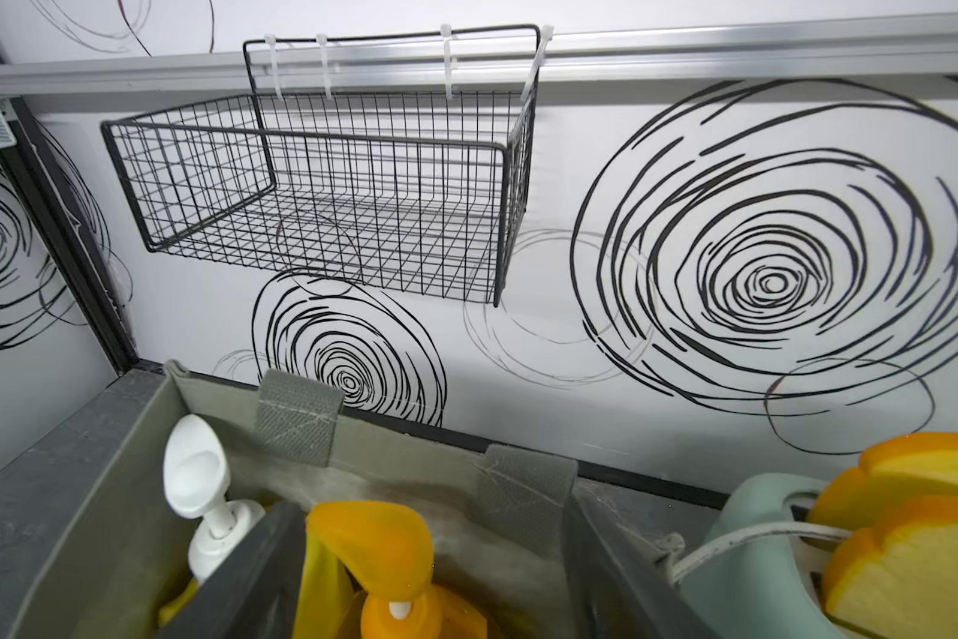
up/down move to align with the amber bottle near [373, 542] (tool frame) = down 6.0 cm
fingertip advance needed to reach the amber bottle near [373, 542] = 3.3 cm
